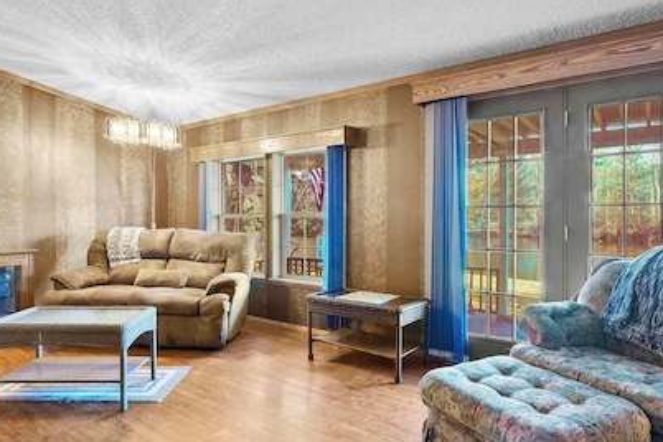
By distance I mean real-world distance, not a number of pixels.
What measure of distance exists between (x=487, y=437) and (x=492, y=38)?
8.80 ft

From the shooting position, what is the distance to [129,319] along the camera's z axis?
283 centimetres

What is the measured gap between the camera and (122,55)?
3493 millimetres

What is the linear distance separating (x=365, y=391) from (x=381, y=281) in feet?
4.37

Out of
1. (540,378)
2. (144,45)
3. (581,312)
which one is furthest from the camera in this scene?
(144,45)

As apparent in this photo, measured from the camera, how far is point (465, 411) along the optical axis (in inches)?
74.0

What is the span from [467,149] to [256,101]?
2.35 metres

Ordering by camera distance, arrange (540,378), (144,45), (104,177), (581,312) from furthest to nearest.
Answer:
(104,177) → (144,45) → (581,312) → (540,378)

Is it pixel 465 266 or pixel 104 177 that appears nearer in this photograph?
pixel 465 266

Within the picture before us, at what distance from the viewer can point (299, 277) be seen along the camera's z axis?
4932mm

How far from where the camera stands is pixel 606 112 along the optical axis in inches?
122

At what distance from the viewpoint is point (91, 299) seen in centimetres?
400

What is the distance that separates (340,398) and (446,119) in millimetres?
2407

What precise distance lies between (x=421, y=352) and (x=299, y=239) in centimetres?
190

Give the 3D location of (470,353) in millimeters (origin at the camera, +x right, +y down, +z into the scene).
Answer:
(1186, 1130, 3645)

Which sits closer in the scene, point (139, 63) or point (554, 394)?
point (554, 394)

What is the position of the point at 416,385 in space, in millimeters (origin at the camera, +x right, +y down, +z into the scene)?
(623, 1205, 3138)

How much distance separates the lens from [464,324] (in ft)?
11.7

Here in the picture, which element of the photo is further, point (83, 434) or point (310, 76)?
point (310, 76)

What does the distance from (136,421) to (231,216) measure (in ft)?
10.6

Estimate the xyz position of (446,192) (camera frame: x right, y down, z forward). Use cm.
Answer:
(98, -25, 367)

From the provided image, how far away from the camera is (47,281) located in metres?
4.67

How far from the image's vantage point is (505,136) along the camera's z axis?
353cm
